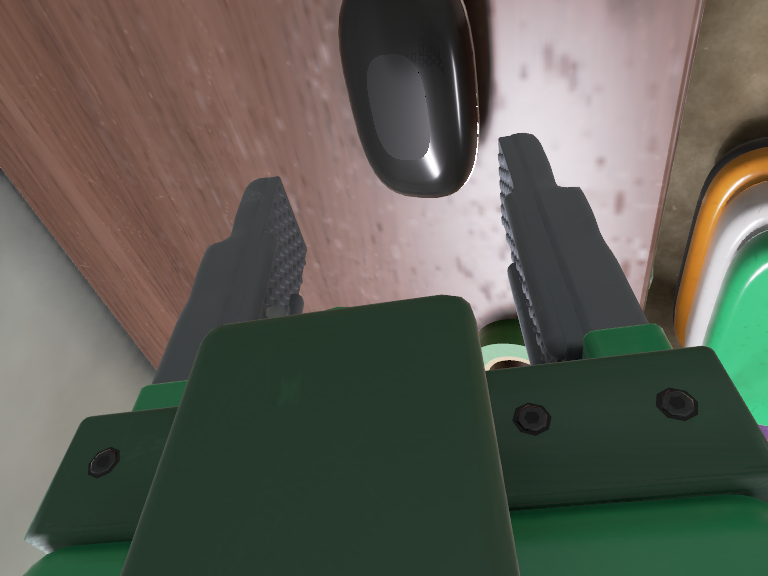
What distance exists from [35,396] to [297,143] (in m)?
0.36

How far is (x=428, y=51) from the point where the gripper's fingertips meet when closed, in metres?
0.06

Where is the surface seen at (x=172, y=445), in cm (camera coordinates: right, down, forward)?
(-2.0, 1.5, 4.9)

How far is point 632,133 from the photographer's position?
0.20 m

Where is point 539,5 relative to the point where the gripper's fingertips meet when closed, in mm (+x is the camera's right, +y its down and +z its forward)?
(52, -73, 28)

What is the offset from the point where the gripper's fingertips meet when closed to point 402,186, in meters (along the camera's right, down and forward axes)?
(0.005, -0.017, 0.071)

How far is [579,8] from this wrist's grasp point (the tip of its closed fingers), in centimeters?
9.8

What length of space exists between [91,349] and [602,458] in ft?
1.77

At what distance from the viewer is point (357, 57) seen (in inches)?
7.54

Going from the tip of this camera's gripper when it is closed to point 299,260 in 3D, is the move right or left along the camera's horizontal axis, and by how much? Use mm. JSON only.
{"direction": "left", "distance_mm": 29}

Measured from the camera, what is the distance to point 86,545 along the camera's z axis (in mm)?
69

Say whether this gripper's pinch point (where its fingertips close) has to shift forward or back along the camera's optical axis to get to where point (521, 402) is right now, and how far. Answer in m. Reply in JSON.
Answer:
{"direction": "back", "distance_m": 0.086}

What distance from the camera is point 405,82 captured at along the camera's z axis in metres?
0.19

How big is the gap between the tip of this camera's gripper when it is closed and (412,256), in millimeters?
139

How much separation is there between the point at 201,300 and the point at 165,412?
1.51 inches

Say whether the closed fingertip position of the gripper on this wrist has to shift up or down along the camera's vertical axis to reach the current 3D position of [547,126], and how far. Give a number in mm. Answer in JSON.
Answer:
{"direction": "up", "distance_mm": 39}

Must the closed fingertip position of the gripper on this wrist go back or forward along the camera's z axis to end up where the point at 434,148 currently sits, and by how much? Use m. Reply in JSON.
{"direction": "forward", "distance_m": 0.049}

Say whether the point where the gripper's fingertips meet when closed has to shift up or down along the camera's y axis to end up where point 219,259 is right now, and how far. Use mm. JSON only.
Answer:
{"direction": "down", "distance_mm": 20}

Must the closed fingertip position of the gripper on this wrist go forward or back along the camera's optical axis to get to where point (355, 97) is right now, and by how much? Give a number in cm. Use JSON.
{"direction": "forward", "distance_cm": 4.8}

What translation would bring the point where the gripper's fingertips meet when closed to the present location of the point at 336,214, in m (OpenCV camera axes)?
(-0.030, -0.014, 0.138)
